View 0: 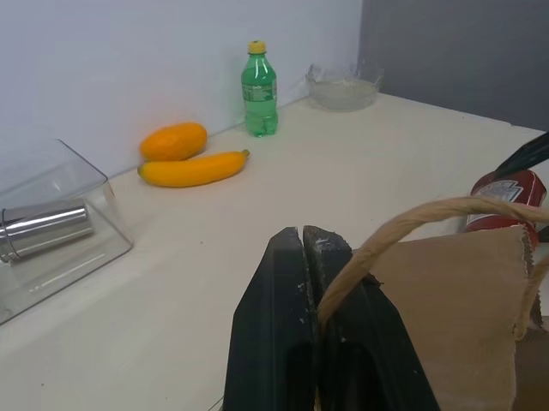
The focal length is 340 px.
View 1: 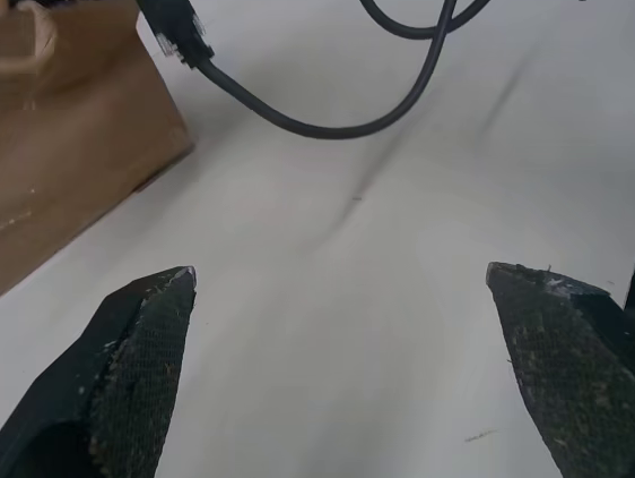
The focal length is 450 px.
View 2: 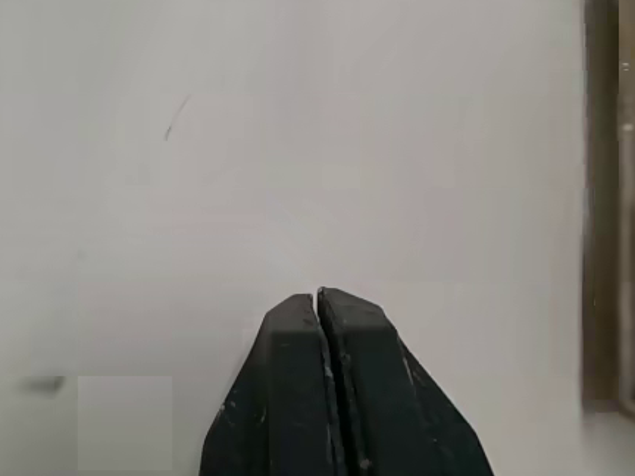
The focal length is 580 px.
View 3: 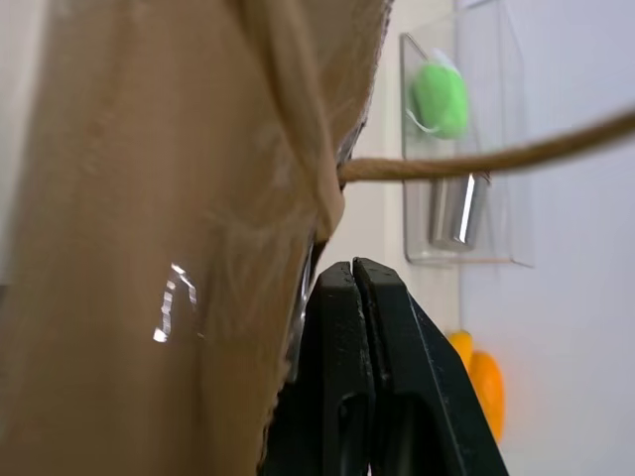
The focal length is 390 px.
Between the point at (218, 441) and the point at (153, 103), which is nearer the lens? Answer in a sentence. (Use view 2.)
The point at (218, 441) is nearer the lens.

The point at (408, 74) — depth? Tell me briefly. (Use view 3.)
0.419m from the camera.

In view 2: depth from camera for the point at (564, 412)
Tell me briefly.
0.122m.

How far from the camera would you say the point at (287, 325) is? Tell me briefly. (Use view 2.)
Approximately 0.079m.

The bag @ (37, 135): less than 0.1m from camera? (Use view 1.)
no

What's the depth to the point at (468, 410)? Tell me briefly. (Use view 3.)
Looks like 0.058m.

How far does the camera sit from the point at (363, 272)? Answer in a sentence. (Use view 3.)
It's about 0.079m away.

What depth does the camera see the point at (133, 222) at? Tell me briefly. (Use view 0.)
0.466m or so.

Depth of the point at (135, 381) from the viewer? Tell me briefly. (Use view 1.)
Roughly 0.068m.

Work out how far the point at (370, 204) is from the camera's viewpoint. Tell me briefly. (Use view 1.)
Approximately 0.292m.

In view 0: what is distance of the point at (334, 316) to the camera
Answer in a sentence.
I'd estimate 0.060m.

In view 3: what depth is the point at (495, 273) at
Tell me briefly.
Maybe 0.532m.

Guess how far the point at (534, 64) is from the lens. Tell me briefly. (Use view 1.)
Somewhere near 0.396m.

